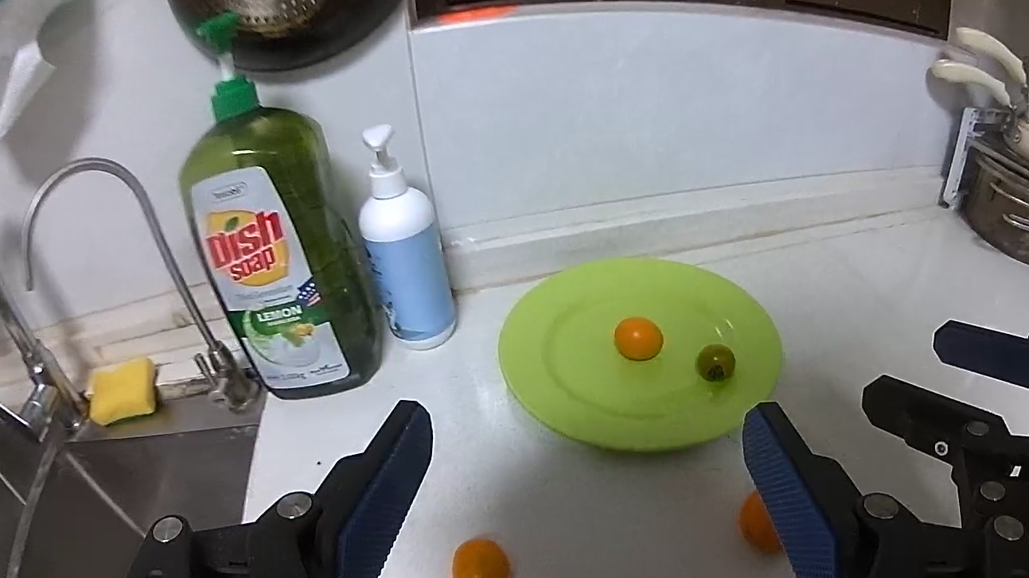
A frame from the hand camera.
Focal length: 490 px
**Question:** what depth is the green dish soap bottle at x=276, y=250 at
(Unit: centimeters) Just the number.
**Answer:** 27.7

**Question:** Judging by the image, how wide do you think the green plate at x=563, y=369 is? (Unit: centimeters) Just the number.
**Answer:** 22.1

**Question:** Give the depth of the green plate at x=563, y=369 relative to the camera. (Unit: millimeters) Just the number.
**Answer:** 374

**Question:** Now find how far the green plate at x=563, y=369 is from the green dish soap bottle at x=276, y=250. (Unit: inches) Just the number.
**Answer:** 9.0

